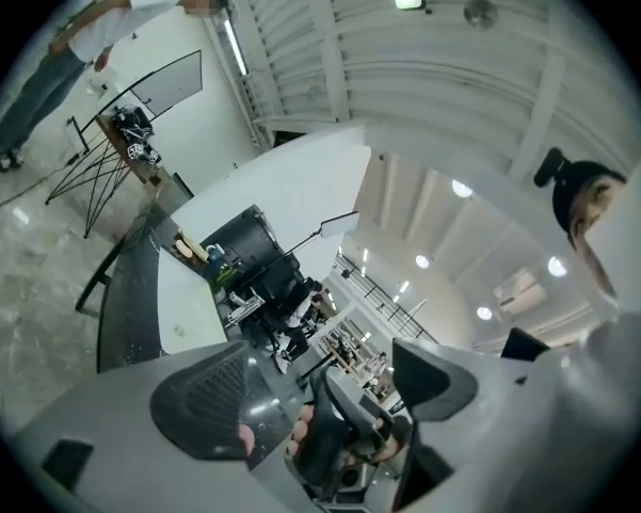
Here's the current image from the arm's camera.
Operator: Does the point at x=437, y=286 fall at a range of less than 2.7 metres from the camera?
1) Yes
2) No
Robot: 2)
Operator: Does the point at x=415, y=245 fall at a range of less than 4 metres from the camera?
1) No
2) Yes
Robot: 1)
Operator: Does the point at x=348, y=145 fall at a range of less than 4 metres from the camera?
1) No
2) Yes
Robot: 2)
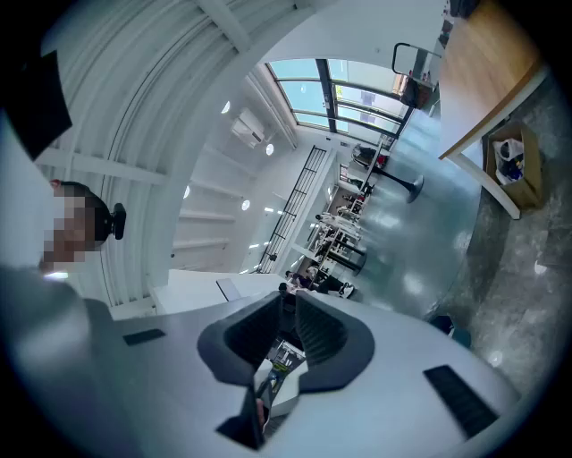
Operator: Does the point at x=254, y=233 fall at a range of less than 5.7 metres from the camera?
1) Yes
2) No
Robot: 2)
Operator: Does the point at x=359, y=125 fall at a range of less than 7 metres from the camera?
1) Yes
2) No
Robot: 1)
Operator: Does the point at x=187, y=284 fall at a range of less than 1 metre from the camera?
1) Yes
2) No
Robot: 2)
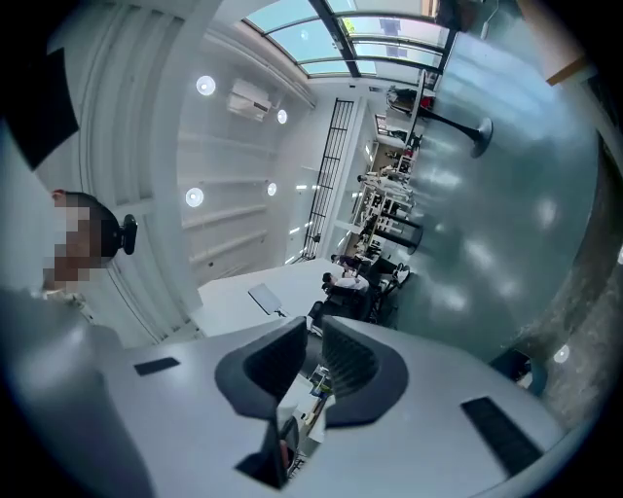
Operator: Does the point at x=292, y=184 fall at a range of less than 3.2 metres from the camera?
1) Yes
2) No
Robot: 2)
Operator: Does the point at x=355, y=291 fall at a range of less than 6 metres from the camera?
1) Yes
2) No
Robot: 1)
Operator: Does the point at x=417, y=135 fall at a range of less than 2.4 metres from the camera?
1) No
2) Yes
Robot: 1)
